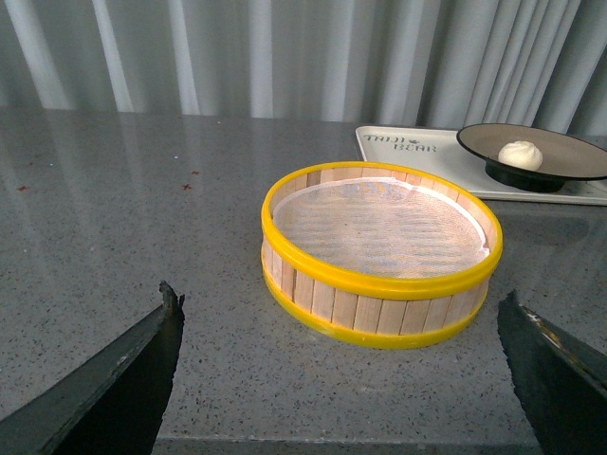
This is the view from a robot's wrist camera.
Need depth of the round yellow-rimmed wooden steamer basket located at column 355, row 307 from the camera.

280 mm

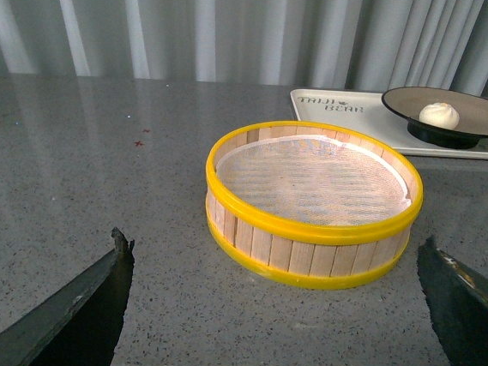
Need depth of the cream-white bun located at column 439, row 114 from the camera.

544 mm

